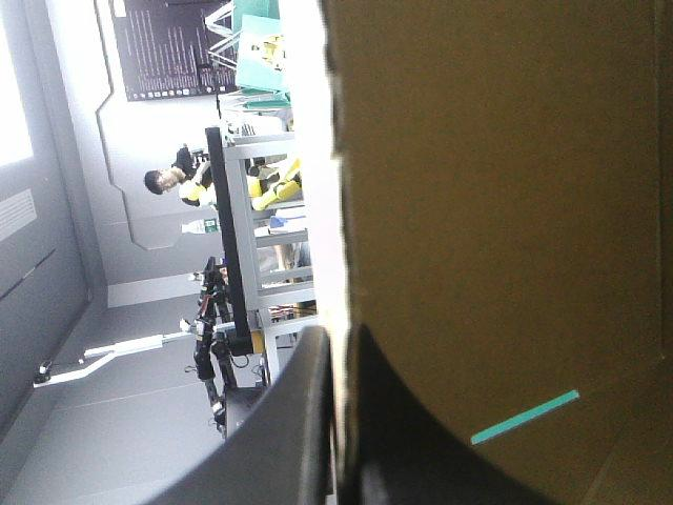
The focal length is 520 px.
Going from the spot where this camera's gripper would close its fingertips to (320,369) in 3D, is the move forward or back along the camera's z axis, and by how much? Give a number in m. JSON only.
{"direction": "back", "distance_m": 0.025}

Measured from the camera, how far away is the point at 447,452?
69 millimetres

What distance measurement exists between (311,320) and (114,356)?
35.30 inches

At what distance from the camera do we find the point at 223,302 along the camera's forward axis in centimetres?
231.9

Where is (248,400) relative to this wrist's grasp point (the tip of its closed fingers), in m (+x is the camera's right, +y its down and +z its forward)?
(-0.316, 0.621, 1.837)

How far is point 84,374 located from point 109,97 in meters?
3.269

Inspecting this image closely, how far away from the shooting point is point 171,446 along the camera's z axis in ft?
11.156

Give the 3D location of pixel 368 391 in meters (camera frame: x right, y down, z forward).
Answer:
(0.006, 0.028, 0.087)

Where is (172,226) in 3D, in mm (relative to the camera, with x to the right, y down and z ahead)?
(-1599, 3, 5221)

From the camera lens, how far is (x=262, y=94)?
3.358 metres

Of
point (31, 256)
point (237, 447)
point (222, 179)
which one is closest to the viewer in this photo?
point (237, 447)

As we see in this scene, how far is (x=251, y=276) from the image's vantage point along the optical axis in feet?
6.459

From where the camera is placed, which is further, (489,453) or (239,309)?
(239,309)

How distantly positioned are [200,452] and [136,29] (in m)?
3.507

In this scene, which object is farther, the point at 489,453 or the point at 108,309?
the point at 108,309

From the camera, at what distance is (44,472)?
3292 mm

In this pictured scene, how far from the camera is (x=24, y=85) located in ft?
14.384

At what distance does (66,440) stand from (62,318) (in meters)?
1.501

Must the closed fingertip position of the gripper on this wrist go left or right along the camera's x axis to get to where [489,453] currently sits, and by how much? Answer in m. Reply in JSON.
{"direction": "right", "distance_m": 0.060}

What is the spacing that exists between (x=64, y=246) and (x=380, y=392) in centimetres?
540.8

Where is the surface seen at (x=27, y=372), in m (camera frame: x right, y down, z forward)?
(-2.394, 1.153, 4.131)

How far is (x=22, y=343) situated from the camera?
4079 millimetres

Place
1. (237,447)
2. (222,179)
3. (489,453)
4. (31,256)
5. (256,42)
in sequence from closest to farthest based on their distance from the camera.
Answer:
(237,447), (489,453), (222,179), (256,42), (31,256)

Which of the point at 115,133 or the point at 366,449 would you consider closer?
the point at 366,449

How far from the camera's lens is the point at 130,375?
13.648 feet

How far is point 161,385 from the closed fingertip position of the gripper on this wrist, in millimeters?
4256

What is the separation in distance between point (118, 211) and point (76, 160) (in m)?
0.604
